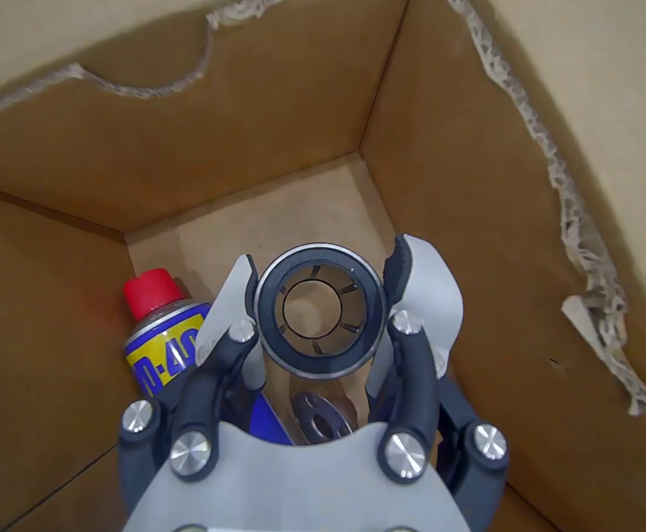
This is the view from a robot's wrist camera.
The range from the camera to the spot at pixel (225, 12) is 9.5 centimeters.
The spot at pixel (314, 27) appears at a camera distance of 11.2 centimeters.
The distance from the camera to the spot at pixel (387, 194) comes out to 22.9 centimeters.
